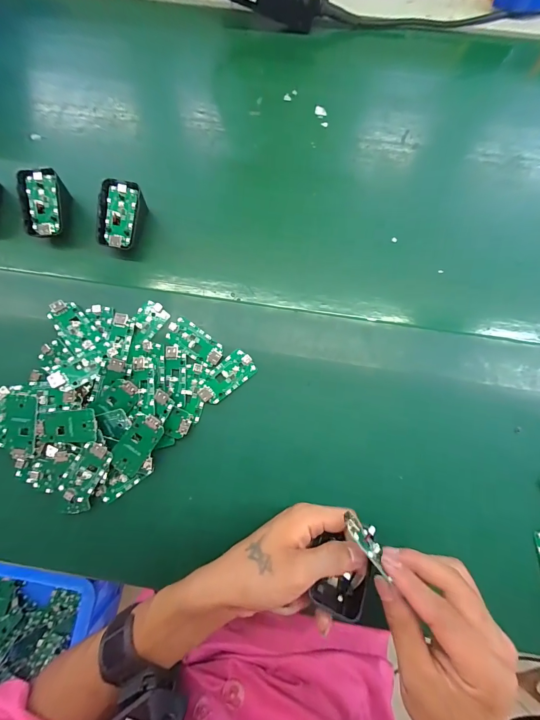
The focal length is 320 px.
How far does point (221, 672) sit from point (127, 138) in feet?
2.019

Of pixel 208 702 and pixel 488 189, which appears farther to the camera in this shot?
pixel 488 189

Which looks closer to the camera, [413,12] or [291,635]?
[291,635]

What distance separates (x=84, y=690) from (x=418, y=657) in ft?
0.860

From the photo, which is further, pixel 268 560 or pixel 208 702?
pixel 208 702

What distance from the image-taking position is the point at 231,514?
319mm

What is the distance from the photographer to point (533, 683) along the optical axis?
789 mm

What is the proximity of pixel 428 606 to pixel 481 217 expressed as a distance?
44.9cm

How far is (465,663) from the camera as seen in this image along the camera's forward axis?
0.646ft

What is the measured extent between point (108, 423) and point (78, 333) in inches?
3.92

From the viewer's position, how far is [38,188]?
350mm

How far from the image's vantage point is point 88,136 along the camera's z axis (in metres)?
0.399

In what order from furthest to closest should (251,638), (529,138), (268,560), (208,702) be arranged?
(529,138)
(251,638)
(208,702)
(268,560)

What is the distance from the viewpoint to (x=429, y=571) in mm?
236

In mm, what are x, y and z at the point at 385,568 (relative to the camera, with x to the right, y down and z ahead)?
(84, 153, 235)

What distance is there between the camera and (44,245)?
36.7cm

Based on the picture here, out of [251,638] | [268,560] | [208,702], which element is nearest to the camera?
[268,560]

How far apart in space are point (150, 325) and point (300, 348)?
162 millimetres

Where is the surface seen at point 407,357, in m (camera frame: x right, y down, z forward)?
(0.145, -0.003, 0.338)

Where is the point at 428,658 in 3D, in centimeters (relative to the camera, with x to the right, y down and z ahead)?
(10.7, 20.0, 21.5)

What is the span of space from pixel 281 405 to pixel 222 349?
3.43 inches

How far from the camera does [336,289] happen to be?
0.535 m

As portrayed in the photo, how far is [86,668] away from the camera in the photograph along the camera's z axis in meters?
0.261
